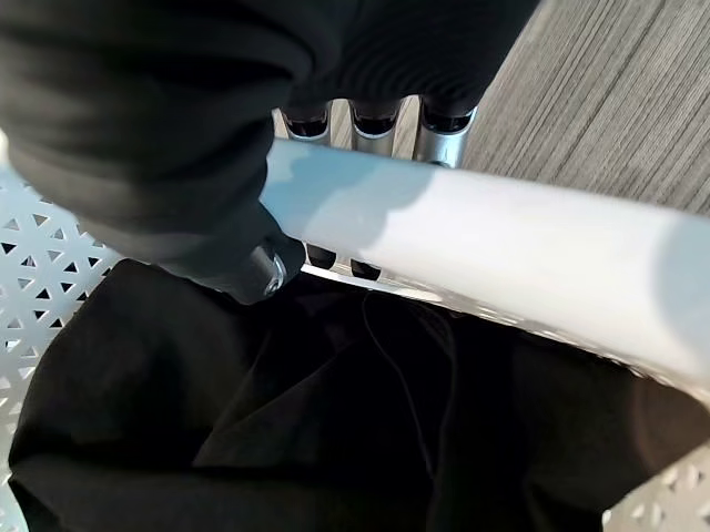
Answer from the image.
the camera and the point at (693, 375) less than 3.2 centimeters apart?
No.
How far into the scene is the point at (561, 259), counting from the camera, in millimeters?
The depth is 70 millimeters.
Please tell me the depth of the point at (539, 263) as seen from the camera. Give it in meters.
Somewhere near 0.071 meters.
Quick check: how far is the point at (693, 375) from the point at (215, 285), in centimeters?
I get 10.2 centimeters.
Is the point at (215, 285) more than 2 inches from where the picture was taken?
Yes.
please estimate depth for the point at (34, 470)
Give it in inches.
5.6 inches from the camera.
